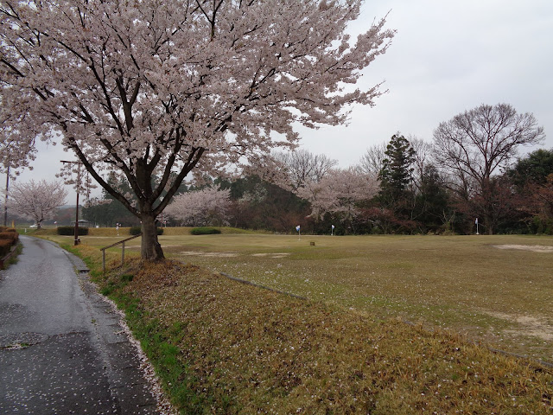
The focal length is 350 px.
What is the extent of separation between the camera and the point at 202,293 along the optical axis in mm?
7762

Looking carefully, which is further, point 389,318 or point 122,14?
point 122,14

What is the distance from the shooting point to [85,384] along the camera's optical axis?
466 cm

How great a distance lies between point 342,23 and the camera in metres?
9.03

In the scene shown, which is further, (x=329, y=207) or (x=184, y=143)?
(x=329, y=207)

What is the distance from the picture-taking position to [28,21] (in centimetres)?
889

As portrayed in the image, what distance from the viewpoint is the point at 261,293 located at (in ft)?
23.8

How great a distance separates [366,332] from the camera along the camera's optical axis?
481 cm

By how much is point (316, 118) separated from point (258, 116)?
1.73 meters

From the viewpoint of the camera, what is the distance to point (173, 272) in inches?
404

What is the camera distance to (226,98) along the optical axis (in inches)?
354

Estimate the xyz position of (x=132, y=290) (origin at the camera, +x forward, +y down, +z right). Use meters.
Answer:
(9.55, 2.28, -3.94)

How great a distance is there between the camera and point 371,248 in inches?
775

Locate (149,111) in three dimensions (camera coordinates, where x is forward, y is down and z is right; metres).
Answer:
(10.96, -3.03, -3.98)

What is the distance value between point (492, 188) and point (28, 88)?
136 feet

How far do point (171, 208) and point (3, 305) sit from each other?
54861mm

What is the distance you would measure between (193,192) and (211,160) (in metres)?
50.1

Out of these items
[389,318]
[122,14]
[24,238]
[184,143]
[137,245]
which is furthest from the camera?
[24,238]

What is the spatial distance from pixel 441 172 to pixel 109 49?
44.0m

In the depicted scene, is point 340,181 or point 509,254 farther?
point 340,181

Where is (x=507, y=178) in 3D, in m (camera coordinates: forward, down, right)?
(39.38, -3.27, 26.08)

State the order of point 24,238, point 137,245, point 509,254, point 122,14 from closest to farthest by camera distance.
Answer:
point 122,14, point 509,254, point 137,245, point 24,238

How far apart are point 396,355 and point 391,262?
9771 millimetres
